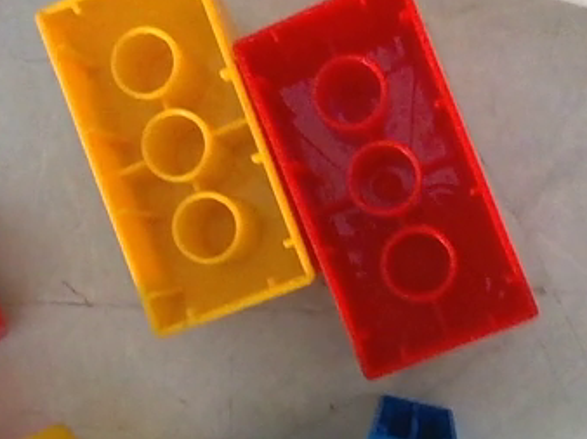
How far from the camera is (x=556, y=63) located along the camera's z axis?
13.5 cm

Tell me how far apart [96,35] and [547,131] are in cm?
8.8

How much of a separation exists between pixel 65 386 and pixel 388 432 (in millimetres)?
77

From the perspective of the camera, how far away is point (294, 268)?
4.79 inches

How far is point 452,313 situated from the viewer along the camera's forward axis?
11.6cm

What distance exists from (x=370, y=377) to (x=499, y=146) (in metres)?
0.054

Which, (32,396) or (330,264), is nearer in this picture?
(330,264)

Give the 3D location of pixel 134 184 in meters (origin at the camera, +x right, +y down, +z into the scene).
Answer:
(-0.029, -0.006, 0.129)

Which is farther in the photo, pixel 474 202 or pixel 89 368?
pixel 89 368

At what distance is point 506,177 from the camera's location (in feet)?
0.446

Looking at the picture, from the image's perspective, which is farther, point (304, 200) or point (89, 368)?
point (89, 368)

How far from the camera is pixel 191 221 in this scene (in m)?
0.125

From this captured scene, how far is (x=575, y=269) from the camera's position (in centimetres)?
13.3

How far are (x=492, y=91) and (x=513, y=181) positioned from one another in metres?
0.018

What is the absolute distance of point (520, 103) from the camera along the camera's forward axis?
0.136m

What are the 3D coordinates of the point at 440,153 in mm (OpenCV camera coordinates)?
(25, -11, 117)

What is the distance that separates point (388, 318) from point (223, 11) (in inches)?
2.54

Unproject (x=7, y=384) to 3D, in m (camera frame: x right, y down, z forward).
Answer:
(-0.064, 0.037, 0.154)

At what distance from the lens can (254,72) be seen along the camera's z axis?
0.122 metres

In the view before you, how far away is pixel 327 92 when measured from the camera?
0.398ft
